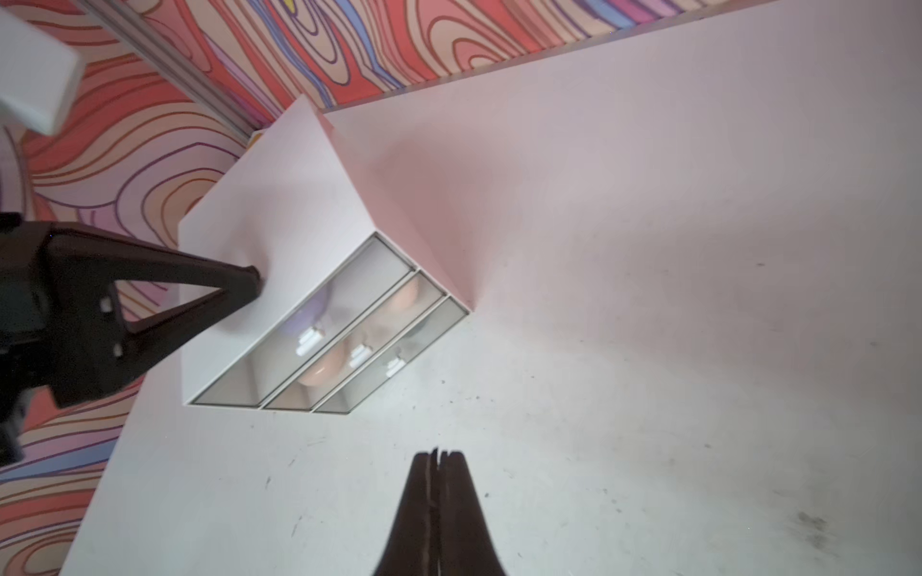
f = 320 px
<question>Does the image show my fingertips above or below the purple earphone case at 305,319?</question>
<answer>below</answer>
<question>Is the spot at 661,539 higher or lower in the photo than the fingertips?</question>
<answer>lower</answer>
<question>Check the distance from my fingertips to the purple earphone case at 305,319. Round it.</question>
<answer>6 in</answer>
